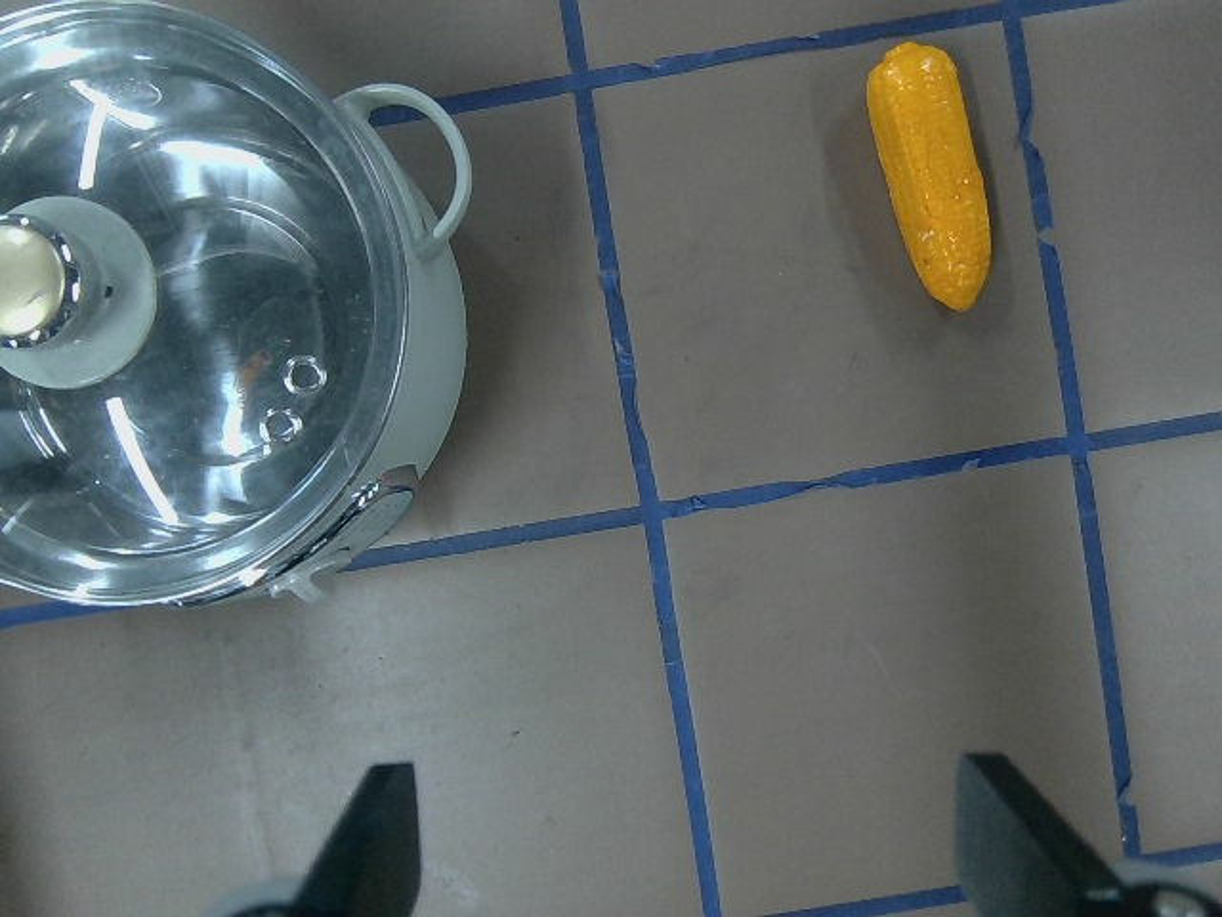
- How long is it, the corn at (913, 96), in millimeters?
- 138 millimeters
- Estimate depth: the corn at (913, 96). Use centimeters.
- 44.0 centimeters
